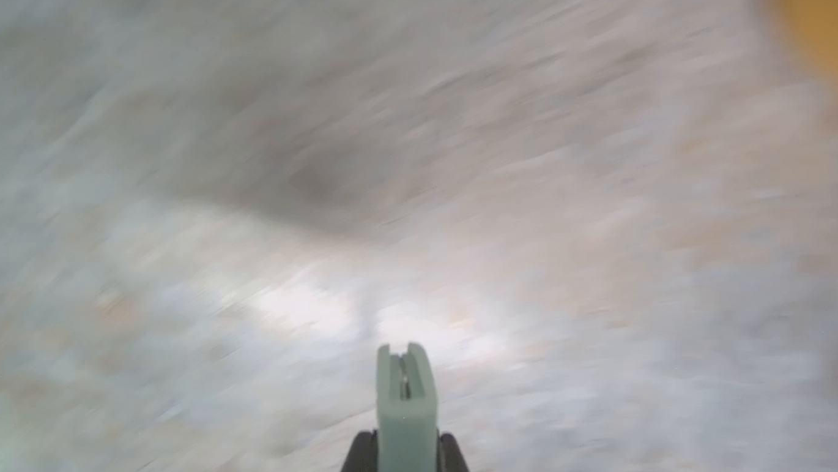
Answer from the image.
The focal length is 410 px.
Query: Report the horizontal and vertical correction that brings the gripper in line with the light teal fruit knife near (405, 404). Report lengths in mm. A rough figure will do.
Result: 1 mm to the left and 28 mm up to line up with the light teal fruit knife near (405, 404).
